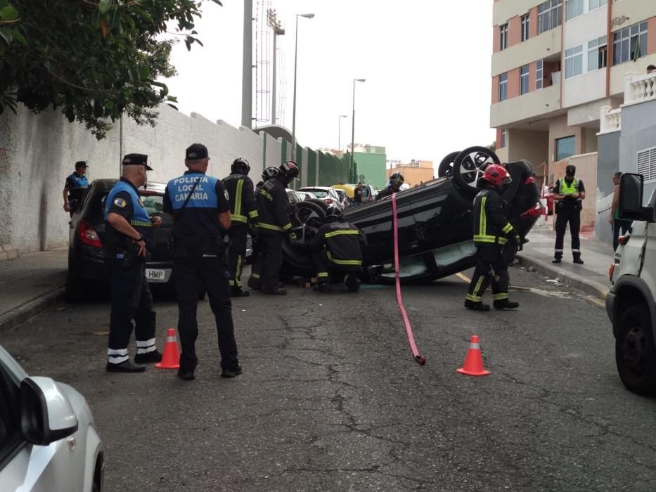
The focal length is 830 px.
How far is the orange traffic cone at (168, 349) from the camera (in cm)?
726.6
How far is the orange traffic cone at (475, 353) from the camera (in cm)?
697.7
